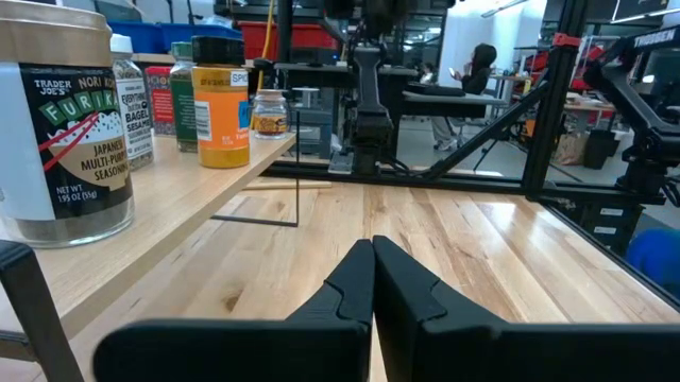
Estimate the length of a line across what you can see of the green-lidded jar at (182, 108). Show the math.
Physical size ~ 10.6 cm
Edge pixels: (179, 42), (185, 150)
Size in the image = sqrt((185 - 179)**2 + (150 - 42)**2) = 108 px
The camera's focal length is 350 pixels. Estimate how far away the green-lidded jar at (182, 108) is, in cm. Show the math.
Distance from the camera = focal length * physical size / size in the image = 350 * 10.6 / 108 = 34.4 cm
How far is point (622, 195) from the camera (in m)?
0.749
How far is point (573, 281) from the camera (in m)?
0.428
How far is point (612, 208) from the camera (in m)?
0.760
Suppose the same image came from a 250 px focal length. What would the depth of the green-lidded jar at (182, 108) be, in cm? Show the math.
Distance from the camera = focal length * physical size / size in the image = 250 * 10.6 / 108 = 24.5 cm
